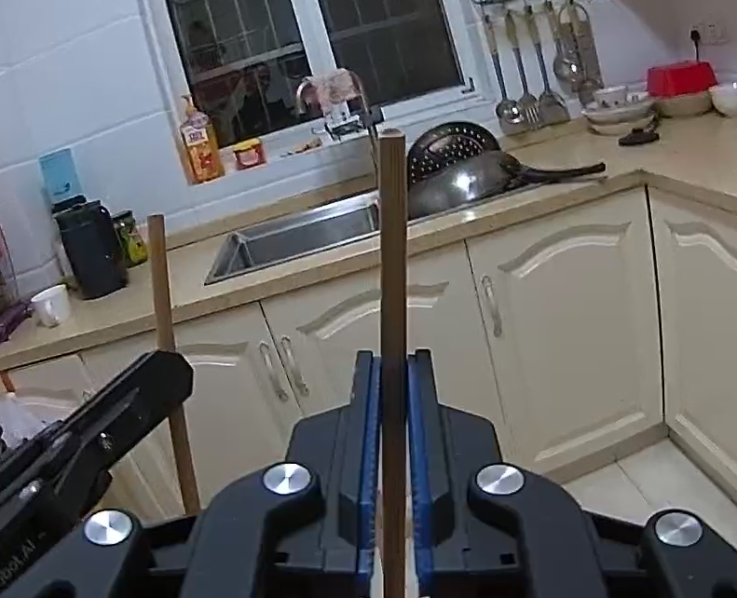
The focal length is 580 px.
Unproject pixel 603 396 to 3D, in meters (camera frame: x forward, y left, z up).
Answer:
(1.328, -0.573, -0.252)

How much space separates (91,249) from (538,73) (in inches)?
53.30

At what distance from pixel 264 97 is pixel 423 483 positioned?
66.90 inches

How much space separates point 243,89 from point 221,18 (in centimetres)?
23.3

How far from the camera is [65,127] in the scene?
4.793 feet

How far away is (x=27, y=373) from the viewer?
1141mm

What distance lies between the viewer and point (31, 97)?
140.7 centimetres

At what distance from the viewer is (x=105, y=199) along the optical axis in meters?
1.553

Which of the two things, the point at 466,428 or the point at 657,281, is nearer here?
the point at 466,428

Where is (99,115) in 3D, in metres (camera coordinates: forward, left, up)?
(1.475, 0.787, 0.508)

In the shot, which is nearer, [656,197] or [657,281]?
[656,197]

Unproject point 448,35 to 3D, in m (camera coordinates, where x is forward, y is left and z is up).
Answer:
(1.621, -0.243, 0.802)

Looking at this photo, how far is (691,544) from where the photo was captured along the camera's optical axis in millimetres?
65

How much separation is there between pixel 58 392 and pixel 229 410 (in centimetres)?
40.2

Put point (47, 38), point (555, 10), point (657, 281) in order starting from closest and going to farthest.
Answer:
1. point (657, 281)
2. point (47, 38)
3. point (555, 10)

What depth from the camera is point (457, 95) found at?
5.418ft

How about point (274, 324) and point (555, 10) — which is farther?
point (555, 10)

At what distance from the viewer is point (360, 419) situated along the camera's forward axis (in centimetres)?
9.9

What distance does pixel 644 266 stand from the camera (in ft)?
3.961

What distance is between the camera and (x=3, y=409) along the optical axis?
1.082 m

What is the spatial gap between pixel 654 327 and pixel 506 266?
1.447 ft

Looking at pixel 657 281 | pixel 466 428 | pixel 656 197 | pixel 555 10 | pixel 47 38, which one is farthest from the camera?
pixel 555 10

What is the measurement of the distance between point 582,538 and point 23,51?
71.64 inches
